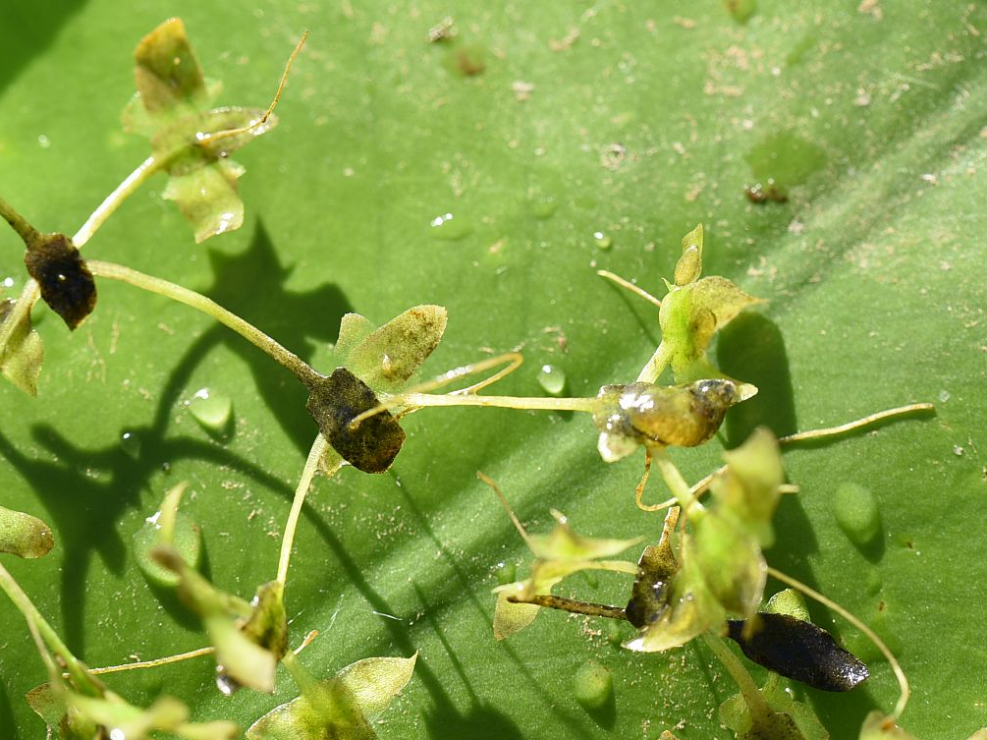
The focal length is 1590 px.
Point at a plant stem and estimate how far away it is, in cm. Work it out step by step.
Location: (211, 313)
Endpoints: (88, 261), (323, 378)
Apparent size = sqrt((323 - 88)**2 + (378 - 261)**2) = 263 px
Real size ~ 1.4 cm
Depth = focal length * real size / apparent size = 1590 * 1.4 / 263 = 8.5 cm
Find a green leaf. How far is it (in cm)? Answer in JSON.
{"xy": [331, 725], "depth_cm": 8.0}
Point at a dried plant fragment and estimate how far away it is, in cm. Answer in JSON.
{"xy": [663, 415], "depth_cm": 7.7}
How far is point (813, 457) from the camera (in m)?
0.085
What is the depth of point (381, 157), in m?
0.090
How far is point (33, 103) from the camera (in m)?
0.090
